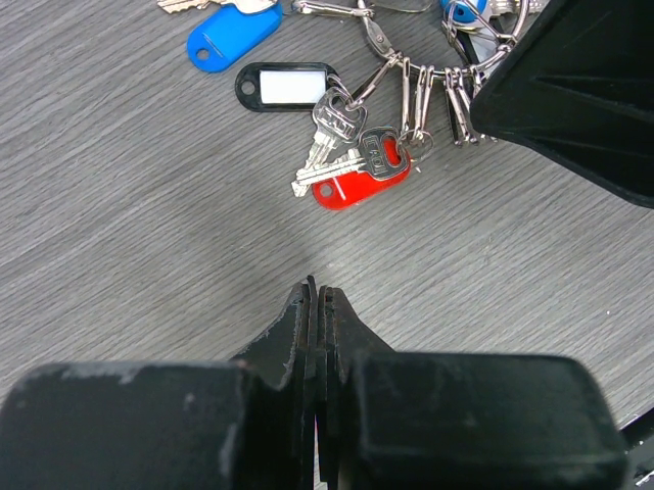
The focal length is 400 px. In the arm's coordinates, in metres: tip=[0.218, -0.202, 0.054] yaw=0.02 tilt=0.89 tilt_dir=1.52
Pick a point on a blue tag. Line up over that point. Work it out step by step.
Blue tag: at (230, 33)
Spot straight below the gripper: (312, 286)
Gap right in the image ~ -0.038 m
Gap up in the image ~ 0.116 m
Image right, in the arm's axes = (cos(yaw), sin(yaw)) = (cos(0.02), sin(0.02)) = (1.000, 0.020)
Image up, in the arm's axes = (-sin(yaw), cos(yaw)) = (-0.020, 1.000)
Move = gap right * image right + gap up * image up = -0.038 * (1.000, 0.020) + 0.116 * (-0.020, 1.000) = (-0.040, 0.115) m
New position = tip + move = (0.218, -0.202) + (-0.040, 0.115) = (0.178, -0.087) m
Distance to move = sqrt((-0.040)**2 + 0.115**2) = 0.122 m
Lined up before moving (within 0.02 m)? 0.122 >= 0.02, so no
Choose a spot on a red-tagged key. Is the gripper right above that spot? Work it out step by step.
Red-tagged key: at (339, 193)
Spot straight below the gripper: (312, 286)
Gap right in the image ~ 0.013 m
Gap up in the image ~ 0.044 m
Image right, in the arm's axes = (cos(yaw), sin(yaw)) = (cos(0.02), sin(0.02)) = (1.000, 0.020)
Image up, in the arm's axes = (-sin(yaw), cos(yaw)) = (-0.020, 1.000)
Move = gap right * image right + gap up * image up = 0.013 * (1.000, 0.020) + 0.044 * (-0.020, 1.000) = (0.012, 0.044) m
New position = tip + move = (0.218, -0.202) + (0.012, 0.044) = (0.230, -0.158) m
Distance to move = sqrt(0.012**2 + 0.044**2) = 0.046 m
Lined up (within 0.02 m)? 0.046 >= 0.02, so no
